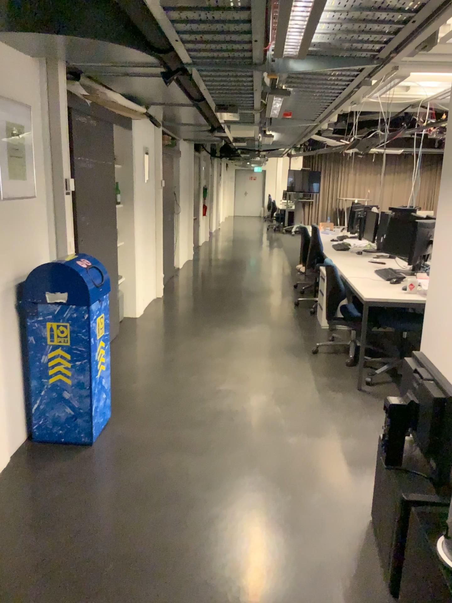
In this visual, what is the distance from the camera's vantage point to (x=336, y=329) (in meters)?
4.95

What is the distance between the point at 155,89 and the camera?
4098 mm

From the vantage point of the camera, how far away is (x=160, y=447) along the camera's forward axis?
293cm

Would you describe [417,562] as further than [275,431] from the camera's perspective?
No

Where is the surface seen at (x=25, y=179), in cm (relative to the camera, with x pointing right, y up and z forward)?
(-110, 64, 279)

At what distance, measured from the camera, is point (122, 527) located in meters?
2.25

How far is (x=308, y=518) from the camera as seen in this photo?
92.3 inches

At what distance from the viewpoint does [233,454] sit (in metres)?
2.88

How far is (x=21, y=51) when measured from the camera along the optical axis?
2604 millimetres

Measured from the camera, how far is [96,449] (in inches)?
114

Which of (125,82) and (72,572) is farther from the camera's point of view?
(125,82)

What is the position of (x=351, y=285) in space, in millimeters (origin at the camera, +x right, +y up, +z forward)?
(1036, 81, 4141)

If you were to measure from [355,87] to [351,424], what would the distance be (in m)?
2.15

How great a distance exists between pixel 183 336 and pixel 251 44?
3.22m

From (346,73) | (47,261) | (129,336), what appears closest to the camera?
(346,73)

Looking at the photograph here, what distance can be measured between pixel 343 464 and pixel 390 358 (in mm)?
1650

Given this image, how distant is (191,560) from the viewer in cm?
207

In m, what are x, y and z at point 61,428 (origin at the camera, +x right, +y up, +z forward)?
(-0.96, -0.78, 2.93)

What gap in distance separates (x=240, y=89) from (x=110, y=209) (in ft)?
5.58

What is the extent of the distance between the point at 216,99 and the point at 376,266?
2.16 metres

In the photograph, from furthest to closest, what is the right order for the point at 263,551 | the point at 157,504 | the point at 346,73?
the point at 346,73, the point at 157,504, the point at 263,551

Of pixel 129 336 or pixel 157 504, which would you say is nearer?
pixel 157 504

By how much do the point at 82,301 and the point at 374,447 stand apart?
1902mm
